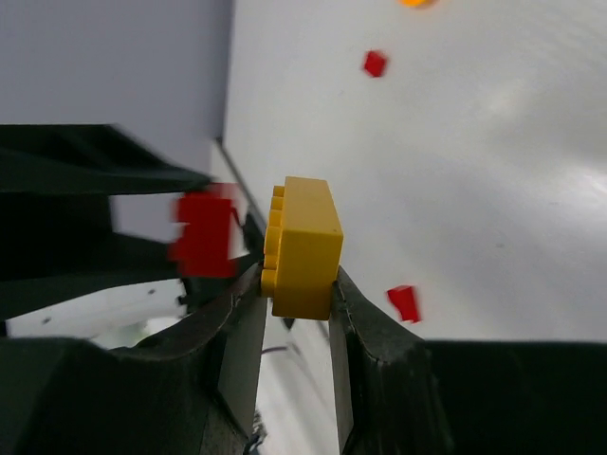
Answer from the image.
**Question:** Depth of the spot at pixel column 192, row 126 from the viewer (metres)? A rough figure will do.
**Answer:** 0.70 m

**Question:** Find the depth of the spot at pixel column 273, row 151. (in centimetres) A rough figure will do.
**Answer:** 53 cm

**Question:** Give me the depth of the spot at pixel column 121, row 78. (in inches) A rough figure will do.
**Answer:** 23 in

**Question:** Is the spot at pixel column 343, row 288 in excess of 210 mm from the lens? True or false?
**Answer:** false

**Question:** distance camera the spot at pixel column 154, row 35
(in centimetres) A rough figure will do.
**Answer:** 56 cm

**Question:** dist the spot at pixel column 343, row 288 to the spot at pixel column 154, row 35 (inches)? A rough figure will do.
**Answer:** 23 in

